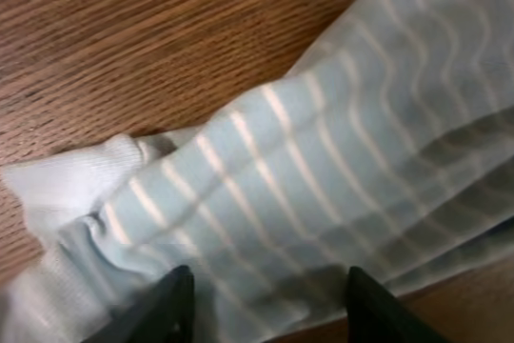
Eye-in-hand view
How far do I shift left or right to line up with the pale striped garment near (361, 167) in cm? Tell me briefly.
Close to 2.9 centimeters to the right.
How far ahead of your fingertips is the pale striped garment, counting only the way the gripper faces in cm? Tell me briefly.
Roughly 1.9 centimeters ahead of the tips.
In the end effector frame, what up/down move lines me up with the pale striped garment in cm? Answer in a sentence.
Offset is 3.0 centimeters up.
